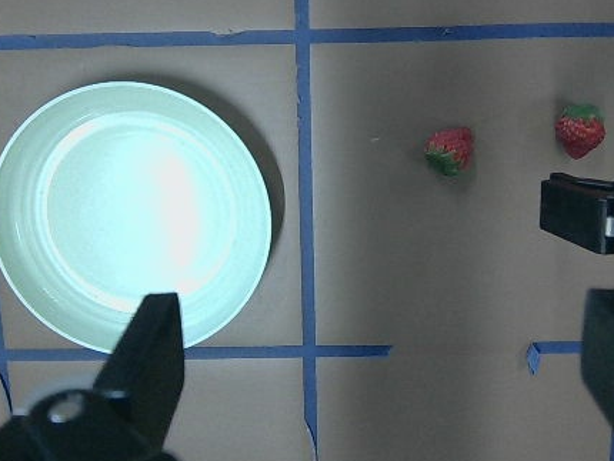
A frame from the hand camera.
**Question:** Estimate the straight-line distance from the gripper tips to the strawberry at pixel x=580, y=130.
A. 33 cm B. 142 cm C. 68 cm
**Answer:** A

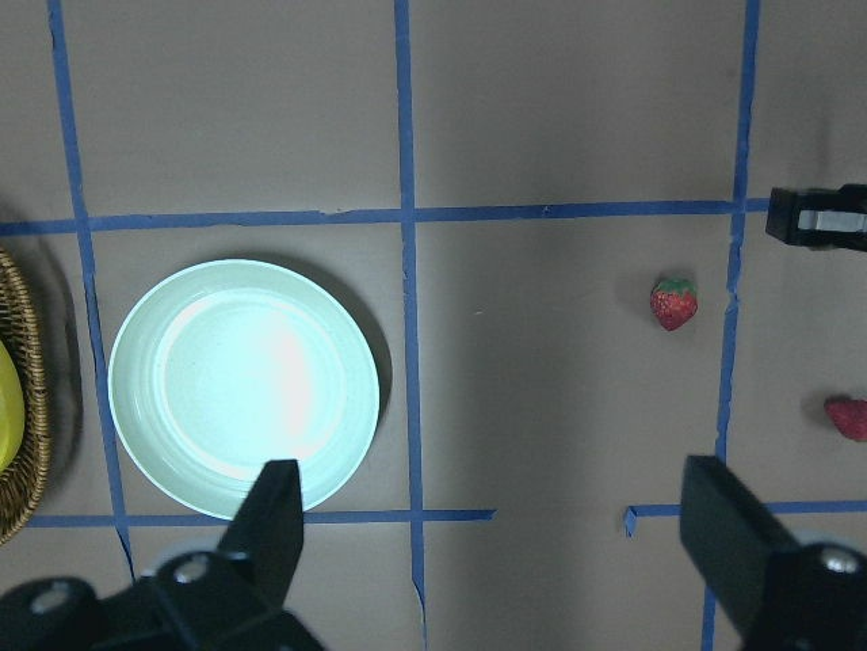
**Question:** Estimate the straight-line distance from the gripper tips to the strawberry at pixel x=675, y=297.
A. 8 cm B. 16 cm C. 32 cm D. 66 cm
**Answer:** C

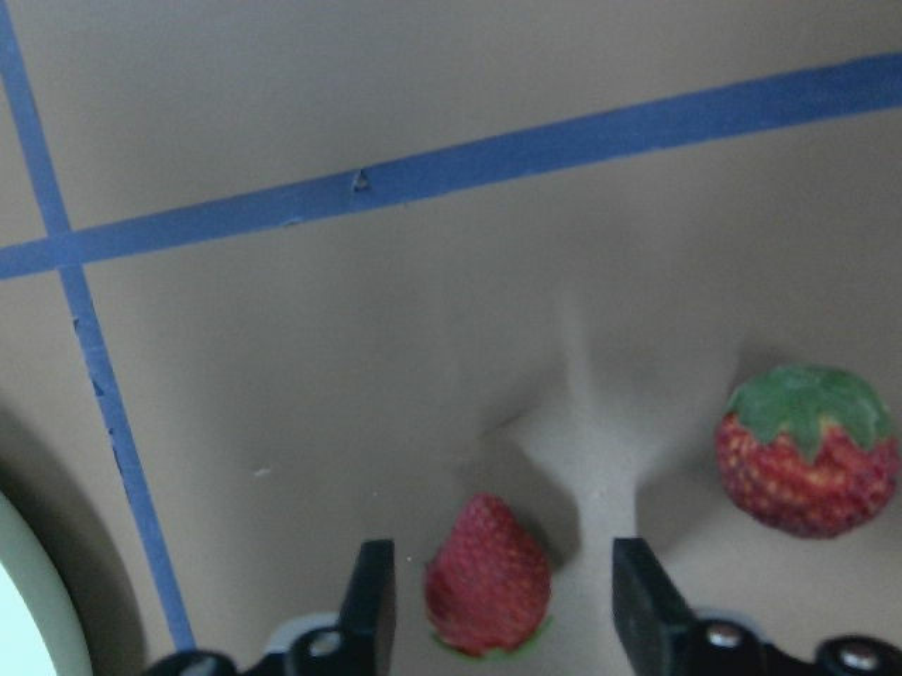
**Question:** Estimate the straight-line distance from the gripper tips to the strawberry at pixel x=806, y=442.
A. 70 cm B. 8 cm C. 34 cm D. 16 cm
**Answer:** B

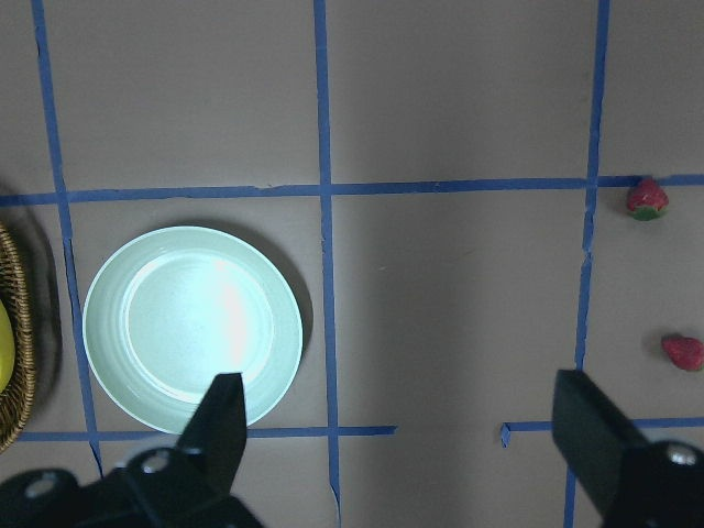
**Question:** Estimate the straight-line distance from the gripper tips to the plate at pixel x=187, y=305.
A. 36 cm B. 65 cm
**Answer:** A

